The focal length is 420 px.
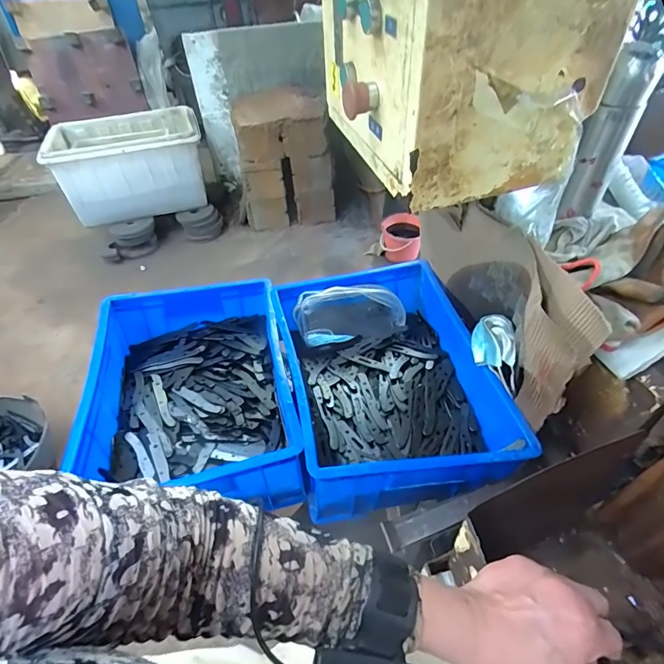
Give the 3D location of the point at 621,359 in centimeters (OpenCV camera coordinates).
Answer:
(32.4, 3.1, 47.3)

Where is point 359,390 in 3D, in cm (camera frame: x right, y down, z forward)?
(4.8, 10.0, 72.6)

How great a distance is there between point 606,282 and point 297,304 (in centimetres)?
49.4

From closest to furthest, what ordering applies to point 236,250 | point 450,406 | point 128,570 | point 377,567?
point 128,570 → point 377,567 → point 450,406 → point 236,250

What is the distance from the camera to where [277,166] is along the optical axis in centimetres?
212.6

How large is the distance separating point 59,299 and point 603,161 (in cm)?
212.3

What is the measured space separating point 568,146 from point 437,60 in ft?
0.65

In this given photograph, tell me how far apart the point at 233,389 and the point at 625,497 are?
568 millimetres

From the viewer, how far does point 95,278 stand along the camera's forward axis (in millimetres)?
1990

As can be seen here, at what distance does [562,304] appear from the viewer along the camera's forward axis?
1.562 feet

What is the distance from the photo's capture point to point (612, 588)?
532 millimetres

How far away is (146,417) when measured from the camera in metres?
0.68

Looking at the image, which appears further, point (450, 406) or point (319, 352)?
point (319, 352)

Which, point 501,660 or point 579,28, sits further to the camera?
point 579,28

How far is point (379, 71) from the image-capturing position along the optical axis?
433 mm

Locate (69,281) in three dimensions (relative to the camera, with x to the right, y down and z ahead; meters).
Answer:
(-1.205, -0.231, 1.947)

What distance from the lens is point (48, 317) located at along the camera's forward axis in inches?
75.18

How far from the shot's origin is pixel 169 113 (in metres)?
2.33

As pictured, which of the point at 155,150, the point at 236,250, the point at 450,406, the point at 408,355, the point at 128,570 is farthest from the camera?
the point at 236,250

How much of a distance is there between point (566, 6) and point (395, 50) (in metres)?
0.14

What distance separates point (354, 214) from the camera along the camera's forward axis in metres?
2.39

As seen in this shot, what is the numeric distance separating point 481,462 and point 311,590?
1.047 feet
